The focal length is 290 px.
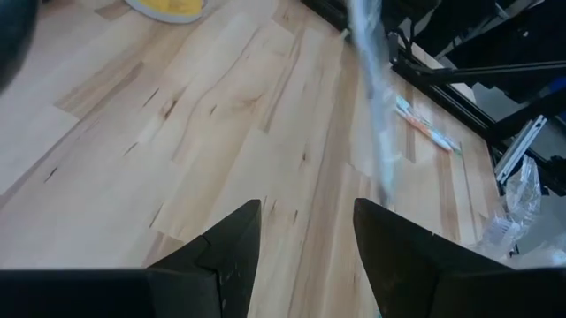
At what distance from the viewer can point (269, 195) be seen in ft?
0.970

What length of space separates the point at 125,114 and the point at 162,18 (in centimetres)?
13.6

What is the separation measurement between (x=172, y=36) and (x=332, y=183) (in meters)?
0.255

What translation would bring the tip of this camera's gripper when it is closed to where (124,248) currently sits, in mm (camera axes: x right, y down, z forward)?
(-130, 46, 102)

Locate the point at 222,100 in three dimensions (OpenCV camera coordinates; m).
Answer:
(-0.070, -0.069, 0.323)

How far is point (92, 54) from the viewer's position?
0.887ft

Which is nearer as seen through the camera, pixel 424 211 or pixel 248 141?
pixel 248 141

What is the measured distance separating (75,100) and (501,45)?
2.359m

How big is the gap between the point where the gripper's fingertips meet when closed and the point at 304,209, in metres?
0.203

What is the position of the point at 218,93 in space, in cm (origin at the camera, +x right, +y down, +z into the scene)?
(-7.5, -7.8, 32.5)

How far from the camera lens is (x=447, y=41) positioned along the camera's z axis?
208.8 centimetres

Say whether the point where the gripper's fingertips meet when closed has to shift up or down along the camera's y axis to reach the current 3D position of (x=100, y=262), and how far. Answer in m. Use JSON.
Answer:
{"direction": "down", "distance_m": 0.053}

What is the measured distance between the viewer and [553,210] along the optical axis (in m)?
0.660

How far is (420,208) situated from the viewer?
41.0cm

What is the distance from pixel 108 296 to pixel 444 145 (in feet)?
1.921

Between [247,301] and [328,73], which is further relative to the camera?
[328,73]

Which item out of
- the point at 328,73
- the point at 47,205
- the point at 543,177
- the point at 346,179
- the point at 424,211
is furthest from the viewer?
the point at 543,177

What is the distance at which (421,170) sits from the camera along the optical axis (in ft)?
1.492

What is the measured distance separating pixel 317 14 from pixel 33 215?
51.1cm

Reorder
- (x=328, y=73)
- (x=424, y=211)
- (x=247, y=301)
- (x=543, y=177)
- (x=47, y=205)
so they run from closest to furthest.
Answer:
(x=247, y=301), (x=47, y=205), (x=424, y=211), (x=328, y=73), (x=543, y=177)

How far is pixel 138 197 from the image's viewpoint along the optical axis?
9.18 inches

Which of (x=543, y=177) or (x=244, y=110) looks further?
(x=543, y=177)

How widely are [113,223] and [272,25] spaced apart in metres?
0.359

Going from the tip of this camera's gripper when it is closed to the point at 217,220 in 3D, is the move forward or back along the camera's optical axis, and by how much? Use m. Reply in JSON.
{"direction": "forward", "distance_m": 0.147}

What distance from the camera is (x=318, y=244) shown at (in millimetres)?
298

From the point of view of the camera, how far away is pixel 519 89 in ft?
7.181

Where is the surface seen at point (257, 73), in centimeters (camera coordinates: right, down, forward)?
(-3.5, -11.4, 37.2)
